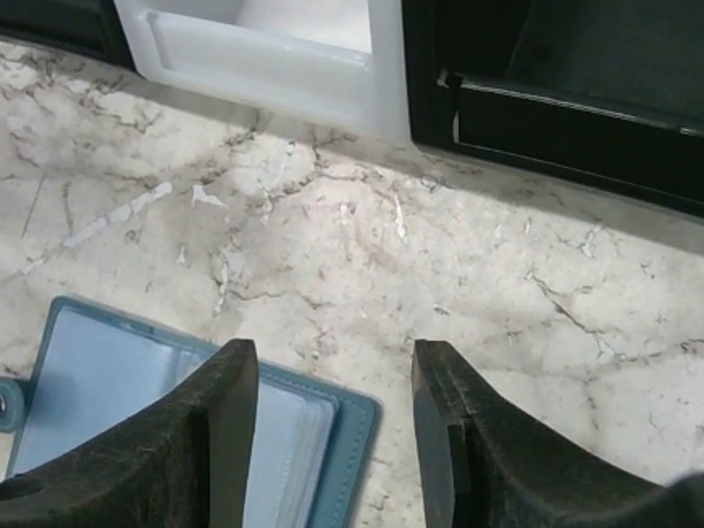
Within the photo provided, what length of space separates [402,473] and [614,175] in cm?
11.6

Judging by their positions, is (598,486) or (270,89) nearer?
(598,486)

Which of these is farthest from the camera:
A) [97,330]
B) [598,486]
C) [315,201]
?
[97,330]

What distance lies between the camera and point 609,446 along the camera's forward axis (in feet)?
0.67

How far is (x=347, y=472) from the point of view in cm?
23.2

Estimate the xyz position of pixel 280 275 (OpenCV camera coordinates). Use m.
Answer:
(-0.027, 0.004, 0.265)

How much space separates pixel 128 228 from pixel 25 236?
64mm

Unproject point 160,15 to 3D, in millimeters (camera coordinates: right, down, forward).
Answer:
(-68, -89, 252)

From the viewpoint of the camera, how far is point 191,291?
28.2 cm

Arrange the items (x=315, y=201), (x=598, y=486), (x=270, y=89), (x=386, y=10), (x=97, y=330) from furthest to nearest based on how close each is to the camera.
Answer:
(x=97, y=330) → (x=315, y=201) → (x=270, y=89) → (x=386, y=10) → (x=598, y=486)

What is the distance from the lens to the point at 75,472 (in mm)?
80

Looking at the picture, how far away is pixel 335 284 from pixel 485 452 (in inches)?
6.75

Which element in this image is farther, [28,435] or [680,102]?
[28,435]

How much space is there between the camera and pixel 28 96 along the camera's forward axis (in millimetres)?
348

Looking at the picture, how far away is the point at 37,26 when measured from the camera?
29.9 cm

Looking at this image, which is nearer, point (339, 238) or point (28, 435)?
point (339, 238)

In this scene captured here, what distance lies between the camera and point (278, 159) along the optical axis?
275mm

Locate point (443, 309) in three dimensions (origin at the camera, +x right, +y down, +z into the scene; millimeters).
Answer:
(31, 15, 234)

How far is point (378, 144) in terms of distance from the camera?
0.26 metres

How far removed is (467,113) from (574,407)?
9.4cm

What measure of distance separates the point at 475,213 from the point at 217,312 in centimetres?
10.8

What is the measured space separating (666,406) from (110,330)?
207 millimetres

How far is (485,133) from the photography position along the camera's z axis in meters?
0.20
